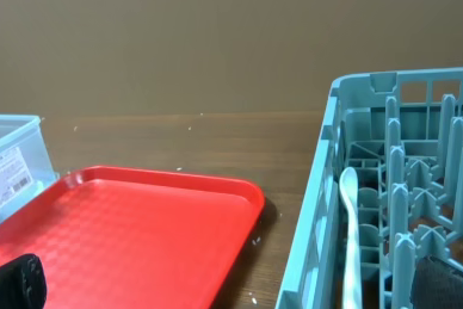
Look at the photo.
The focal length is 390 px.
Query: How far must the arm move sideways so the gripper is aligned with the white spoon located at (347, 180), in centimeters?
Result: Just about 10.5 cm to the right.
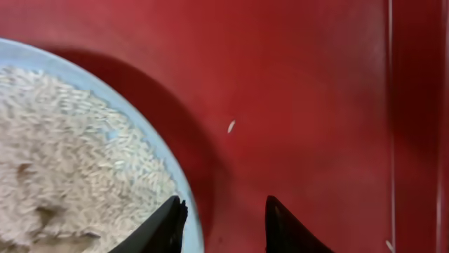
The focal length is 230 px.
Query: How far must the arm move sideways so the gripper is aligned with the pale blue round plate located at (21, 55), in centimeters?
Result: Just about 8.7 cm to the left.
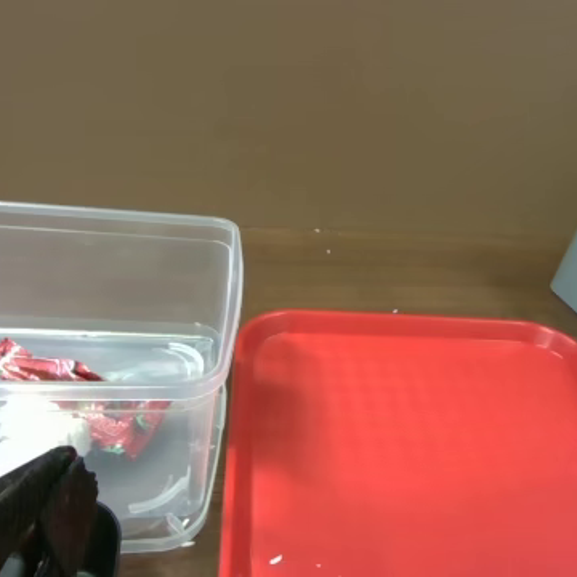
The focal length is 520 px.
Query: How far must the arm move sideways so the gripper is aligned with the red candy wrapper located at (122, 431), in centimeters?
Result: Just about 12.2 cm to the left.
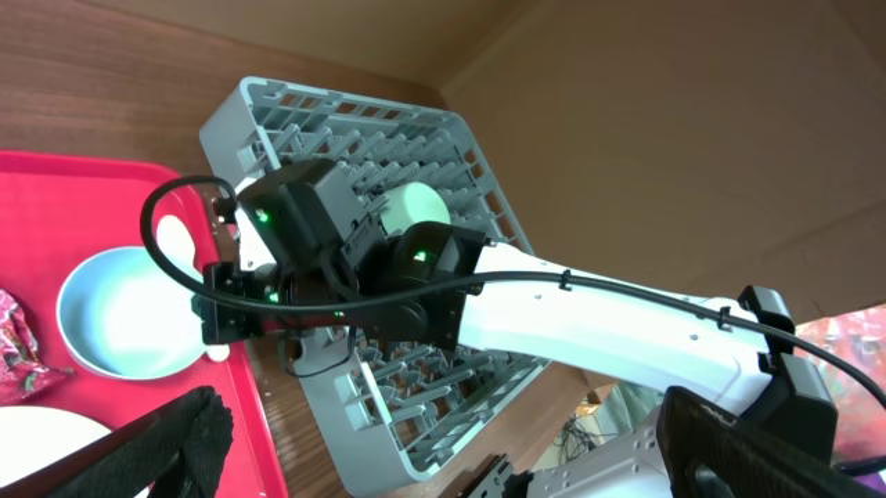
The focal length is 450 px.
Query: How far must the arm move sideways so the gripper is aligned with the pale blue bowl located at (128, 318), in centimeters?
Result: Just about 28.7 cm to the left.
